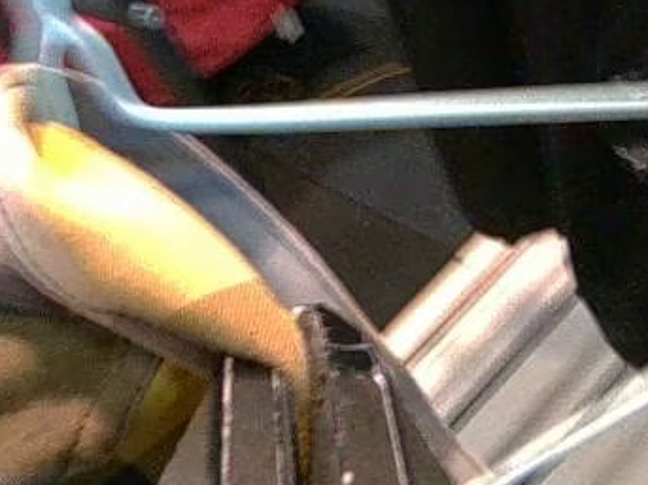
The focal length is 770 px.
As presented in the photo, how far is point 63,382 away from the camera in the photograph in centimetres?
11.3

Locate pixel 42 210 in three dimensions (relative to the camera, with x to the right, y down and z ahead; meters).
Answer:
(-0.034, -0.004, 0.088)

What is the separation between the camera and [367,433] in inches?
3.13

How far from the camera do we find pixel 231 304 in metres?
0.09

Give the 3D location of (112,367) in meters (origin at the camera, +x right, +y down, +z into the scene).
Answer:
(-0.032, 0.019, 0.113)

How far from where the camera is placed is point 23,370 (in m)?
0.11

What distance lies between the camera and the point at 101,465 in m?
0.11

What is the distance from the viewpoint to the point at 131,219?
8.9 centimetres

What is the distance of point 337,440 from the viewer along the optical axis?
0.259 feet

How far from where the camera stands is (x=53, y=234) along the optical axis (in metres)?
0.09

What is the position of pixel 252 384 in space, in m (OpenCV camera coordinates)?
(-0.008, 0.015, 0.084)

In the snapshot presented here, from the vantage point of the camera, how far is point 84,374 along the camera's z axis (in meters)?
0.11
